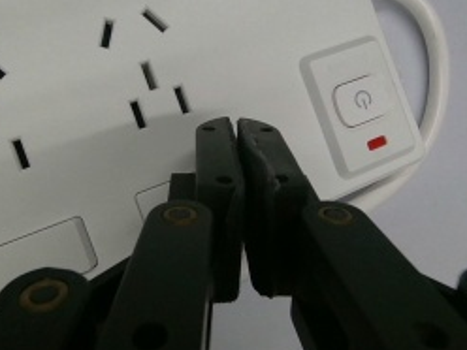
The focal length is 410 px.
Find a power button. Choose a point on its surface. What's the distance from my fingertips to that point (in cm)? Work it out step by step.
Where the fingertips would meet: at (240, 177), depth ~ 11.4 cm
Power button: at (362, 98), depth ~ 12.2 cm
Ahead = object depth - fingertip depth = 12.2 - 11.4 = 0.8 cm
Right of the fingertips ~ 3.7 cm
Down from the fingertips ~ -2.3 cm
Total distance = sqrt(ahead**2 + right**2 + down**2) = sqrt(0.8**2 + 3.7**2 + (-2.3)**2) = 4.4 cm
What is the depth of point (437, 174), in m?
0.159
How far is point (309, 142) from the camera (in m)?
0.118
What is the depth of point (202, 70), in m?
0.112
